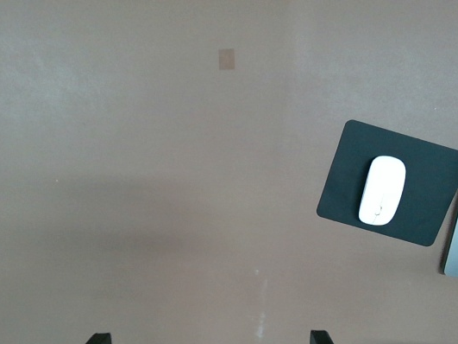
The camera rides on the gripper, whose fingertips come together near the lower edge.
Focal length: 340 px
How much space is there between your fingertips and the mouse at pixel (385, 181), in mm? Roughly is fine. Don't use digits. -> Four hundred forty-four millimetres
